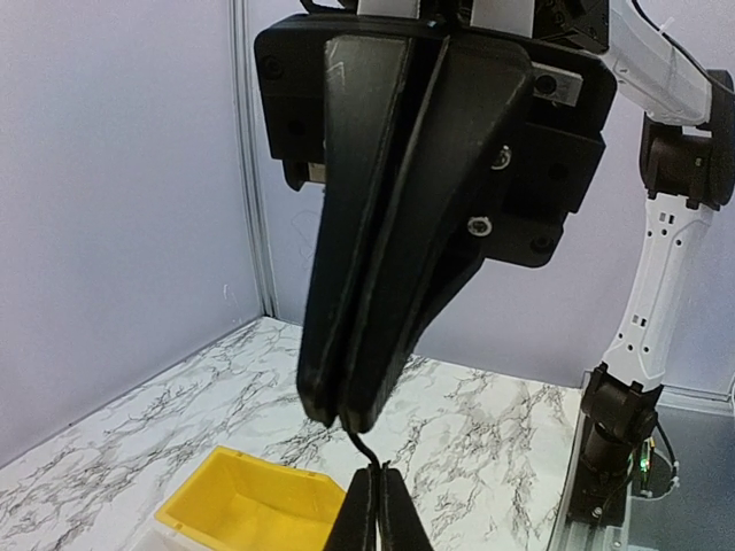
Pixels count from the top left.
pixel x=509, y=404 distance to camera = 54.1 centimetres
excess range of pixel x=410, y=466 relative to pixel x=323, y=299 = 38.9 centimetres
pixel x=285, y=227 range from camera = 84.4 centimetres
